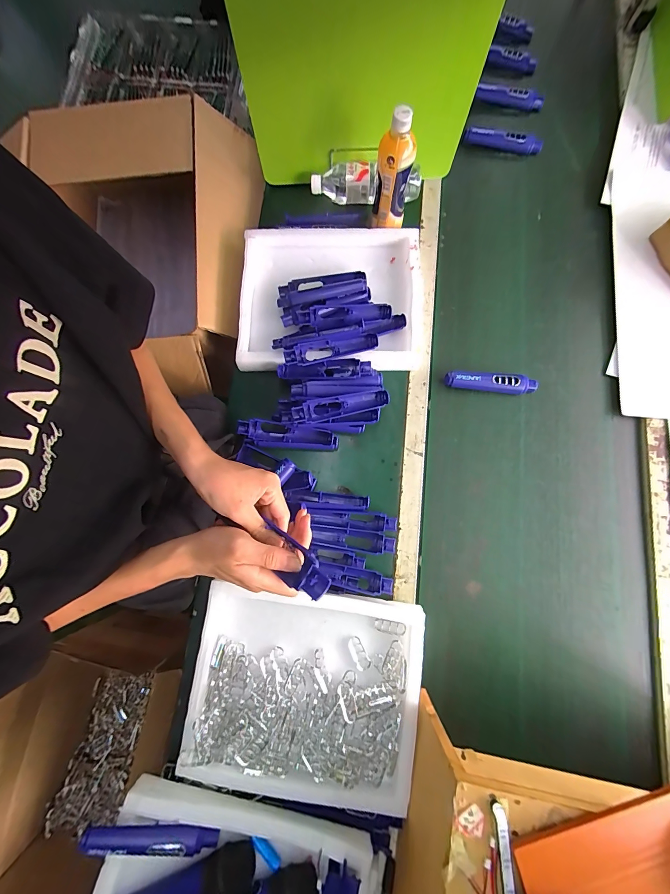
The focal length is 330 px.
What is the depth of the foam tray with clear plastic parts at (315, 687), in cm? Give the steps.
Edges: (192, 680), (417, 716)
Physical size ≈ 36.8 cm
Size in the image = √((417 - 192)² + (716 - 680)²) = 228 px
Distance = focal length × physical size / size in the image = 330 × 36.8 / 228 = 53.3 cm
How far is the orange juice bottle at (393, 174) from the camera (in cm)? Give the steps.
Edges: (404, 104), (384, 228)
Physical size ≈ 22.8 cm
Size in the image = √((404 - 384)² + (228 - 104)²) = 126 px
Distance = focal length × physical size / size in the image = 330 × 22.8 / 126 = 59.7 cm
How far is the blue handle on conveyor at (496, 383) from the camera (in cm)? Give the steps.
Edges: (443, 379), (538, 386)
Physical size ≈ 18.1 cm
Size in the image = √((538 - 443)² + (386 - 379)²) = 95 px
Distance = focal length × physical size / size in the image = 330 × 18.1 / 95 = 62.9 cm
